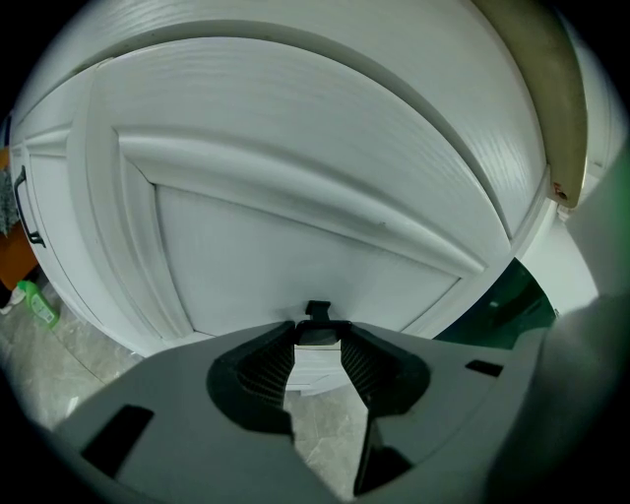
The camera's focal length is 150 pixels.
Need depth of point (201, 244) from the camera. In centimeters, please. 7.1 cm, roughly.
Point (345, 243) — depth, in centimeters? About 8.0 cm.
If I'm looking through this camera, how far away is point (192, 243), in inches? Estimated at 2.8 in.
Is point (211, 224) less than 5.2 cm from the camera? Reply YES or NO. NO
